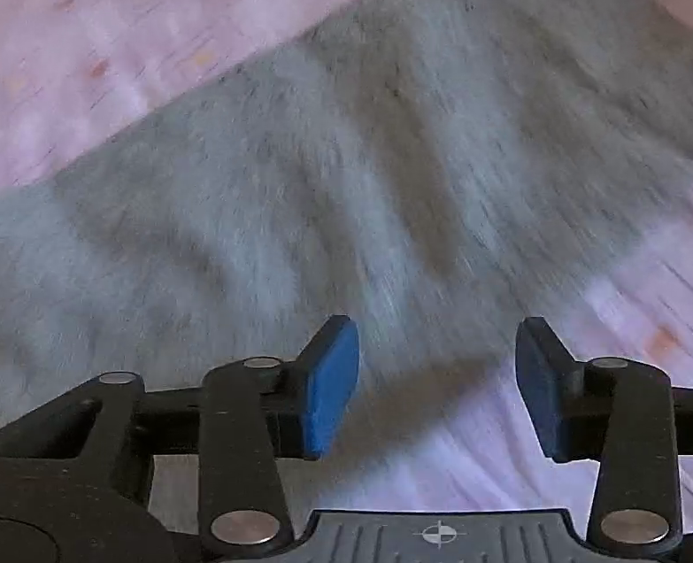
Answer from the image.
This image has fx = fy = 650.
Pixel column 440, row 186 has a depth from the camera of 17.4 centimeters.
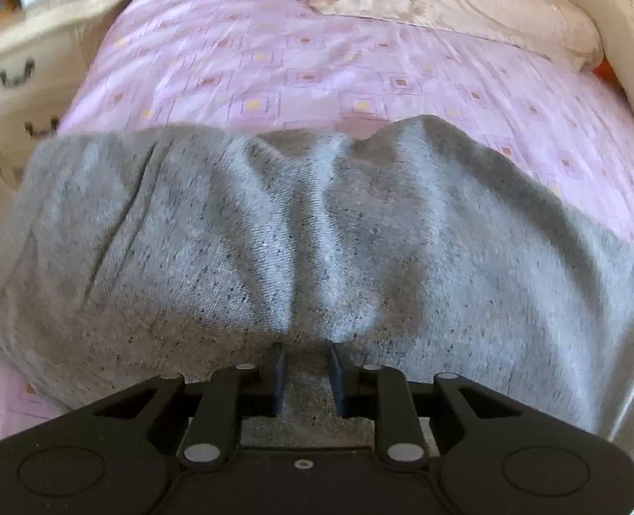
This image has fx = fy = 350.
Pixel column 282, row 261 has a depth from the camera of 13.8 centimeters.
